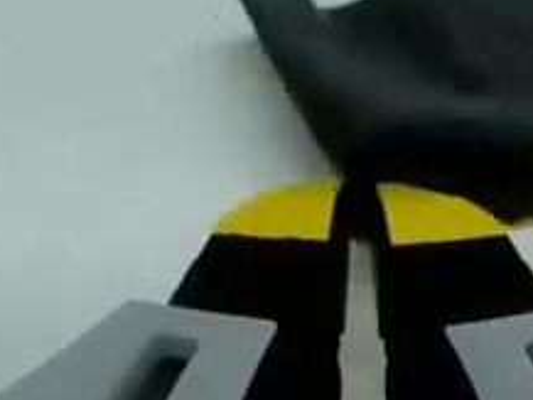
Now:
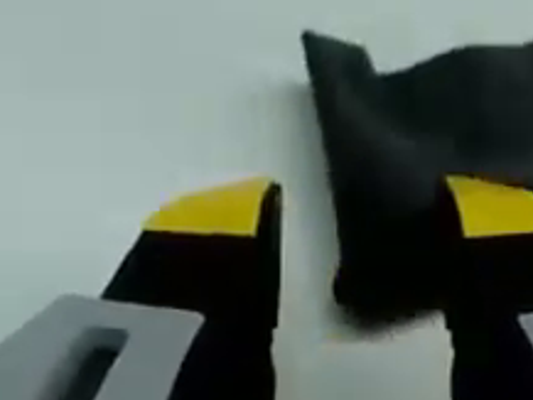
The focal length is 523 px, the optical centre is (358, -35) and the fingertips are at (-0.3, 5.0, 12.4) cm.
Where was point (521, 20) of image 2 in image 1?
out of view
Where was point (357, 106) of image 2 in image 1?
[311, 50]
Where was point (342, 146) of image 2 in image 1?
[306, 91]
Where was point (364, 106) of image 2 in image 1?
[319, 49]
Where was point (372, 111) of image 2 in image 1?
[330, 52]
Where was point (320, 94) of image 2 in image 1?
[268, 44]
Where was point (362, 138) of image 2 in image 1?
[325, 82]
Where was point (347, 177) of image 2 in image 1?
[322, 120]
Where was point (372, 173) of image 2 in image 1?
[346, 115]
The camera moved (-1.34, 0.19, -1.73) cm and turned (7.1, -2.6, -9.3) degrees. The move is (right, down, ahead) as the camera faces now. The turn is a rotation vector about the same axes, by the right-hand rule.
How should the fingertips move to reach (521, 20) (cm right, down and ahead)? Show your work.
Same point in image 1: out of view, so can't triangulate
Depth ≈ 24.7 cm
Right of the camera ≈ 8.0 cm
Down from the camera ≈ 2.7 cm
From the fingertips = (right, down, depth) − fingertips = (8.0, 2.7, 24.7) − (-0.3, 5.0, 12.4) = (8.3, -2.3, 12.3) cm
Would the fingertips close on that exact spot? no
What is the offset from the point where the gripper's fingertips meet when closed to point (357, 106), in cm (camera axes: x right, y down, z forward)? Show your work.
Same point in image 1: (311, 50)
Lens distortion: small
With the camera's turn undone = (311, 50) rotated by (-7.1, 2.6, 9.3) degrees = (315, 110)
Shift in x = 315 − 357 = -42 px
Pixels from centre = 315 − 358 = -43 px
Depth = (focal length × move right − pixels from centre × move ahead) / shift = (523 × (-1.34) − (-43) × (-1.73)) / (-42) = (-700.82 − 74.39) / (-42) = -775.21 / (-42) = 18.5 cm
Right of the camera = (x − centre x) × depth / focal length = (357 − 358) × 18.5 / 523 = 0.0 cm
Down from the camera = (y − centre y) × depth / focal length = (106 − (-35)) × 18.5 / 523 = 5.0 cm
From the fingertips = (right, down, depth) − fingertips = (0.0, 5.0, 18.5) − (-0.3, 5.0, 12.4) = (0.3, 0.0, 6.1) cm
Would the fingertips close on that exact spot? no
